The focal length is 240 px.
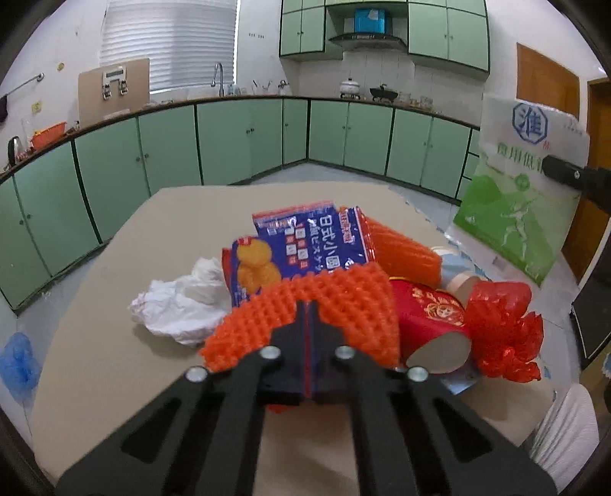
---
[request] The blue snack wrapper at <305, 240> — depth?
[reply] 19.6 cm
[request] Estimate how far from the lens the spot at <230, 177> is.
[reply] 180.3 cm
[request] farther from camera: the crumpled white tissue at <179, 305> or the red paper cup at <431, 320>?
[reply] the crumpled white tissue
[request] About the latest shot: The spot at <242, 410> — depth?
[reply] 5.1 cm
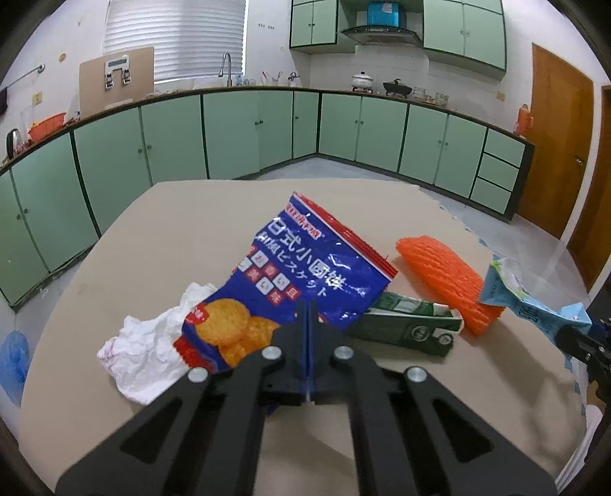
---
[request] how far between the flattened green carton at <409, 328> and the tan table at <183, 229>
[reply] 28.7 cm
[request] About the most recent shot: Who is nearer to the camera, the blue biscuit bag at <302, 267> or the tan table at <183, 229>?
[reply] the blue biscuit bag
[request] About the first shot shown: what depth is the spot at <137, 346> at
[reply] 16.6 cm
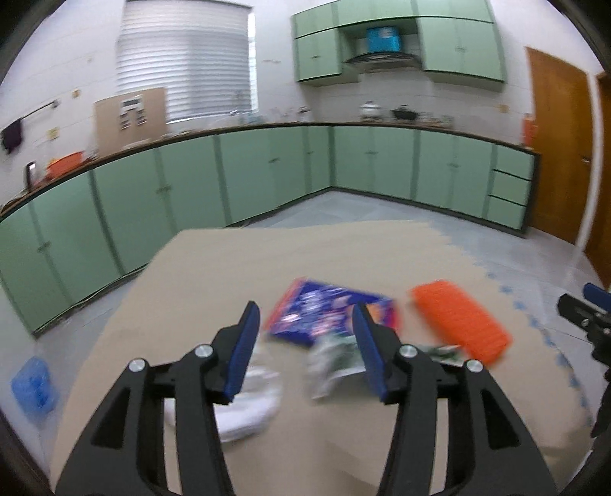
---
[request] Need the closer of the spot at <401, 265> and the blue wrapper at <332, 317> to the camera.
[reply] the blue wrapper at <332, 317>
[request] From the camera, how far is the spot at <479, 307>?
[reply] 20.7 cm
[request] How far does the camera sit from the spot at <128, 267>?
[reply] 116.9 cm
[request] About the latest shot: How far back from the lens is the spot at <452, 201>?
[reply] 181.1 cm
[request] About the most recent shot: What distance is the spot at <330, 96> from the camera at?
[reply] 265.6 cm
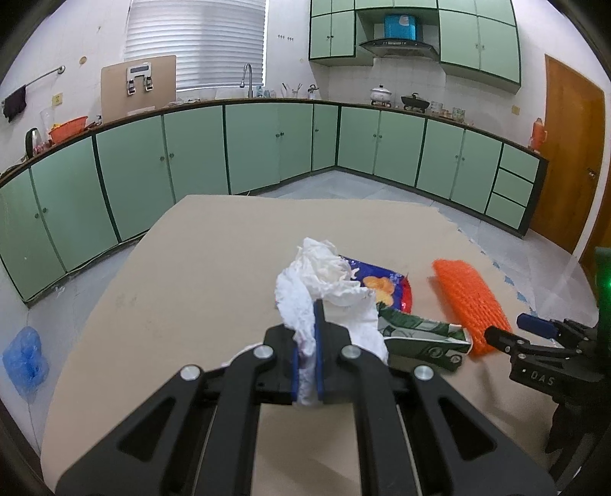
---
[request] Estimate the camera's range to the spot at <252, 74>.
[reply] 179.9 cm
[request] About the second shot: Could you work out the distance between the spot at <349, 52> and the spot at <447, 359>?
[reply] 315.2 cm
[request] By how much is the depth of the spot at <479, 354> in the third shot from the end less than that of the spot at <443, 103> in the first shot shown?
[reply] 170.3 cm
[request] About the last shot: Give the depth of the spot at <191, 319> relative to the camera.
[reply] 21.0 cm
